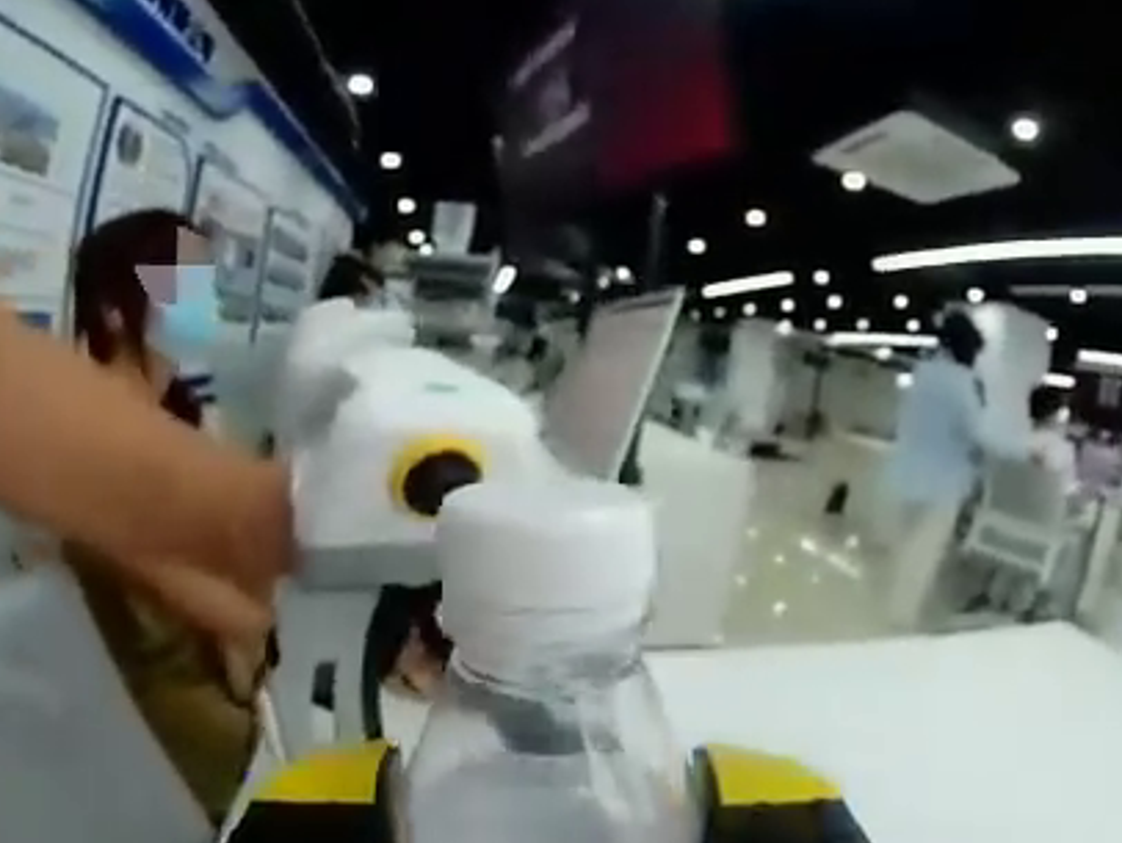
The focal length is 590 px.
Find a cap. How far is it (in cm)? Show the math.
Pixel: (545, 576)
Endpoints: (443, 579), (655, 564)
Apparent size = √((655 − 443)² + (579 − 564)²) = 213 px
Physical size ≈ 3.1 cm
Distance from the camera = focal length × physical size / apparent size = 590 × 3.1 / 213 = 8.6 cm
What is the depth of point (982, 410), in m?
2.114
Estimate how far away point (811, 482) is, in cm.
466.1
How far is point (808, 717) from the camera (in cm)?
49.3
